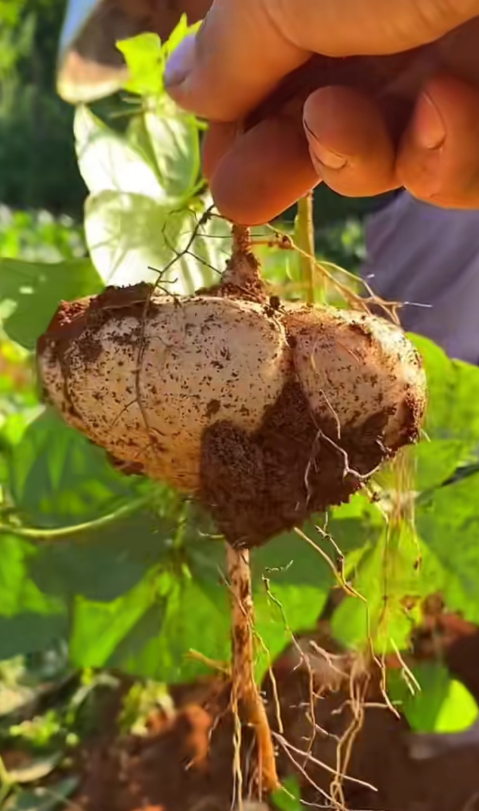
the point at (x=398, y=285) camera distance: 453 mm
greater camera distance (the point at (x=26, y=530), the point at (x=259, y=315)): the point at (x=26, y=530)
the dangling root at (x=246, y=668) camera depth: 305 mm
